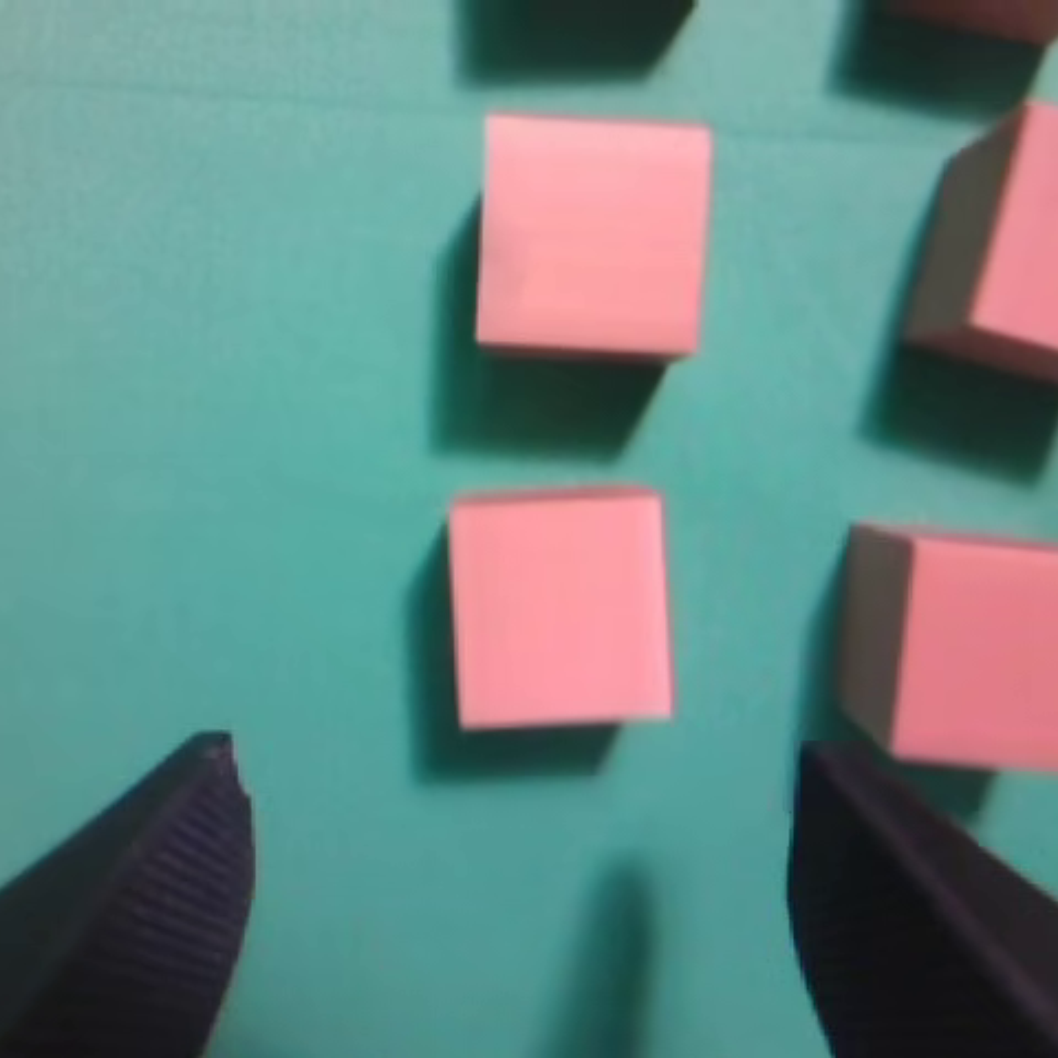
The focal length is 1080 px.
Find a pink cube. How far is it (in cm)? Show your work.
Position in the image: (556, 571)
Endpoints: (553, 493), (568, 724)
Size in pixels = √((568 - 553)² + (724 - 493)²) = 231 px
Physical size ≈ 3.2 cm
Distance from the camera = focal length × physical size / size in pixels = 1080 × 3.2 / 231 = 15.0 cm
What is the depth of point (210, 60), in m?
0.172
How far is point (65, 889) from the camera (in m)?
0.083
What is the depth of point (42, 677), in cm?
17.6
